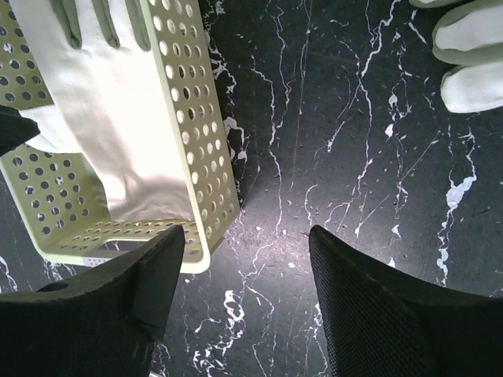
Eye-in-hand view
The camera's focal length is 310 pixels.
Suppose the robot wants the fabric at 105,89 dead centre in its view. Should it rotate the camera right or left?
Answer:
Left
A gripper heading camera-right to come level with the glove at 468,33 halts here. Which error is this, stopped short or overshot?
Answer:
Stopped short
